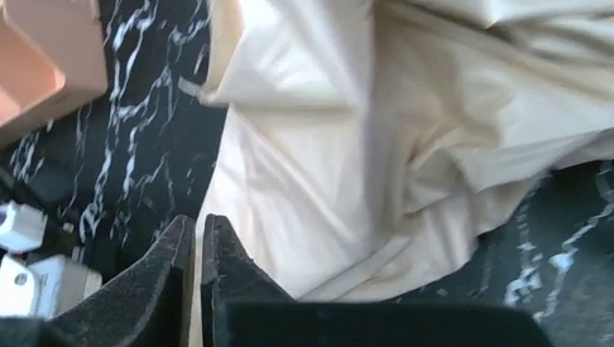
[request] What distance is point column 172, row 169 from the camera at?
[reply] 40.7 cm
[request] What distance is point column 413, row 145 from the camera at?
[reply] 24.0 cm
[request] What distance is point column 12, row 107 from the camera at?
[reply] 50.0 cm
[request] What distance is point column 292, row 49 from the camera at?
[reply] 17.5 cm
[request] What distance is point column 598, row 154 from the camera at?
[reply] 22.1 cm
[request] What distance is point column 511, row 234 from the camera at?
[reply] 27.2 cm
